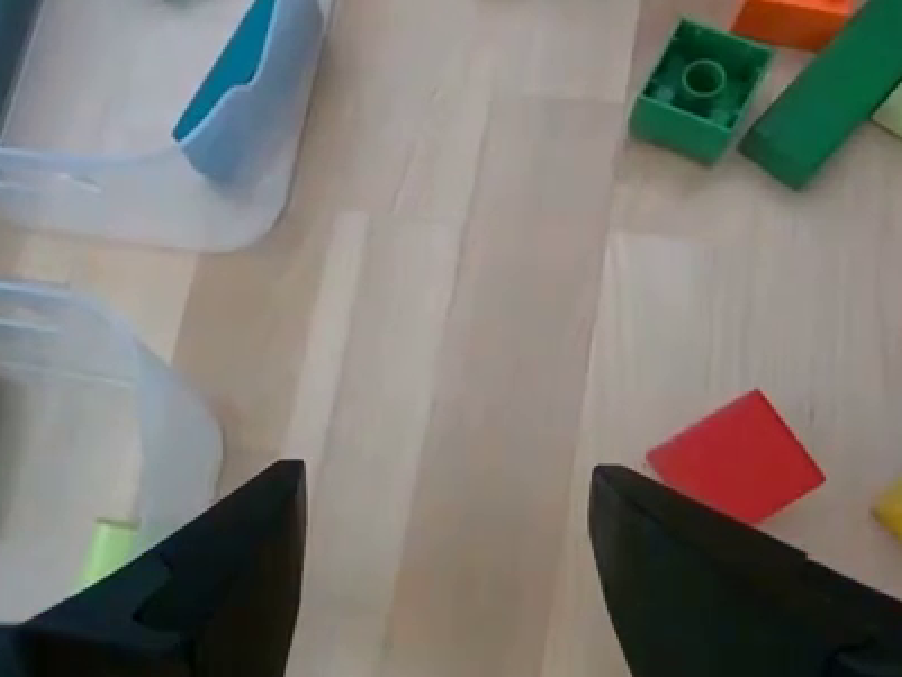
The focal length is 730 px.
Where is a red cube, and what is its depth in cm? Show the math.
Location: (734, 462)
Edges: (705, 419), (765, 516)
Apparent span = sqrt((765 - 705)^2 + (516 - 419)^2) = 114 px
True span: about 3.0 cm
Depth = focal length * true span / apparent span = 730 * 3.0 / 114 = 19.2 cm
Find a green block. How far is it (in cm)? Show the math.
Location: (855, 73)
Edges: (823, 52), (879, 104)
Apparent span = sqrt((879 - 823)^2 + (104 - 52)^2) = 76 px
True span: about 2.4 cm
Depth = focal length * true span / apparent span = 730 * 2.4 / 76 = 23.1 cm
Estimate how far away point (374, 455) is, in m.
0.243
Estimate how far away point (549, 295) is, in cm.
24.5
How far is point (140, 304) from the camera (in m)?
0.267
